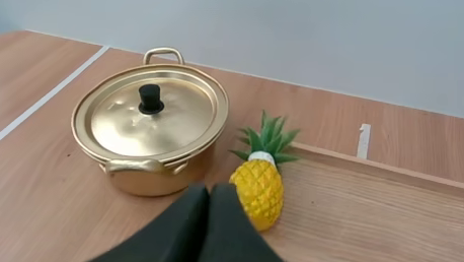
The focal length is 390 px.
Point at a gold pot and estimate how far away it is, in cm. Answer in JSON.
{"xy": [153, 120], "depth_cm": 41.7}
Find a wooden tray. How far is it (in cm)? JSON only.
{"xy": [396, 239], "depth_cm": 38.5}
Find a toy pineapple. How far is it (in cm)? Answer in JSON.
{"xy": [256, 180], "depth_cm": 36.7}
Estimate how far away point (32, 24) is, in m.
0.715
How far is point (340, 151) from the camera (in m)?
0.493
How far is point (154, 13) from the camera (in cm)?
61.5
